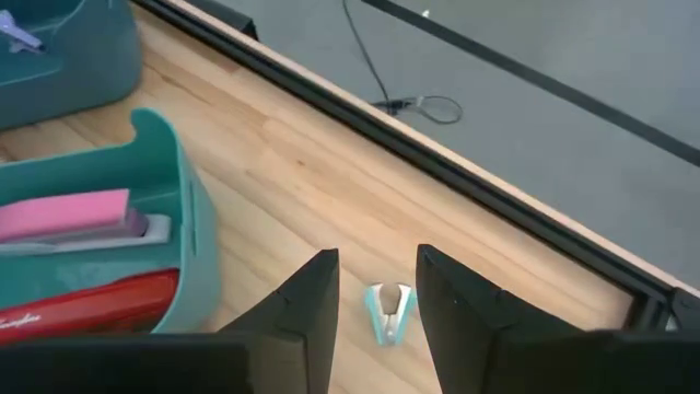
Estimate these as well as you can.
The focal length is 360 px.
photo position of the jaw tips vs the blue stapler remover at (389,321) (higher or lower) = higher
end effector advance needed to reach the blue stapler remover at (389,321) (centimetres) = 16.4
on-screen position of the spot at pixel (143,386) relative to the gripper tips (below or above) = below
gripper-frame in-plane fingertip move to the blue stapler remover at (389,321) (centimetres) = 2.8 right and 15.9 down
